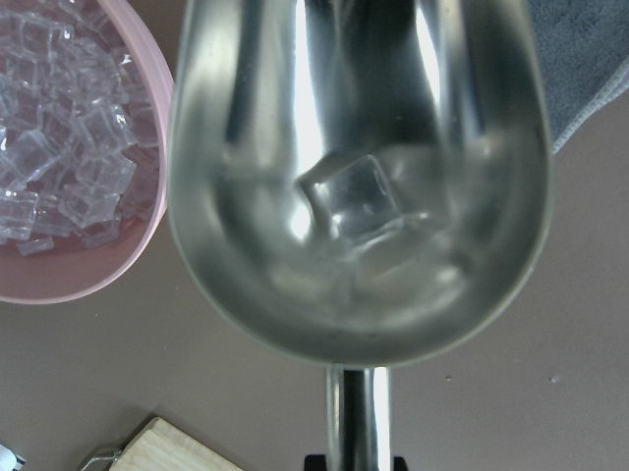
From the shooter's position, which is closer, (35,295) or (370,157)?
(370,157)

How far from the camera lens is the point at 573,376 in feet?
1.15

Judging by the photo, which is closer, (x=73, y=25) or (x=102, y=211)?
(x=73, y=25)

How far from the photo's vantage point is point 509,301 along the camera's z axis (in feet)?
1.00

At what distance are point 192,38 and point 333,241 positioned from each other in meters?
0.06

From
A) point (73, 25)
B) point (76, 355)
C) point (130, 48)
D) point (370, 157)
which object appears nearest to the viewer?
point (370, 157)

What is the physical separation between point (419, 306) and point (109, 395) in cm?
40.5

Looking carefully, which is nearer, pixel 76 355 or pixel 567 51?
pixel 567 51

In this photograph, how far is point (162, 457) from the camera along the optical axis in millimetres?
421

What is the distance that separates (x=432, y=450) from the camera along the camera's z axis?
401 millimetres

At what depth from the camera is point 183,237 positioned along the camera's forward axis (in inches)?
4.24

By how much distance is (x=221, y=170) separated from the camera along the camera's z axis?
0.346ft

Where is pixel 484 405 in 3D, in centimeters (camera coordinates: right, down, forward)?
(13.8, 14.1, 37.3)

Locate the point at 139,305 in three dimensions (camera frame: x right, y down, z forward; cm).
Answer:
(-14.5, 5.9, 37.2)

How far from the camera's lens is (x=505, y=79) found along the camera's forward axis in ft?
0.47

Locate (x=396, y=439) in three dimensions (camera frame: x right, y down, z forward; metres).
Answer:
(0.071, 0.181, 0.399)

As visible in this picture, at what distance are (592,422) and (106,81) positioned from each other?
430 mm

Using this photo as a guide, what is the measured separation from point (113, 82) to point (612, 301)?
0.35m

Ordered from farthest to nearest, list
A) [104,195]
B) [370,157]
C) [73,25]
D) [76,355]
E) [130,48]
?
[76,355] → [104,195] → [73,25] → [130,48] → [370,157]

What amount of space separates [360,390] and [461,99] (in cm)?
7.2

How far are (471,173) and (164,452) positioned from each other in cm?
41.6

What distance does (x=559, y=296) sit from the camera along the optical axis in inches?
12.80

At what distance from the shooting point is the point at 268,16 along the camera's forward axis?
0.10 metres
